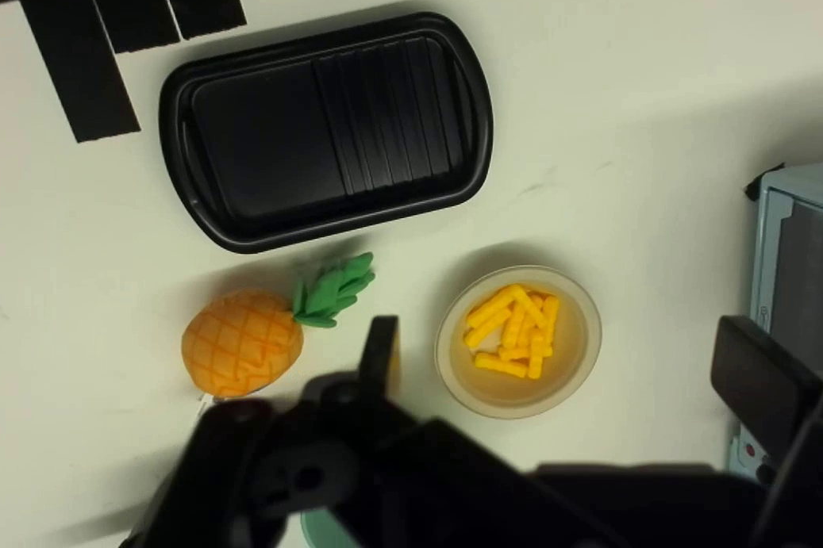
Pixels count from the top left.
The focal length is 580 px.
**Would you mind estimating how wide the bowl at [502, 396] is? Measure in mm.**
161 mm.

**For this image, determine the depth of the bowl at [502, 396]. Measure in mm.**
580 mm.

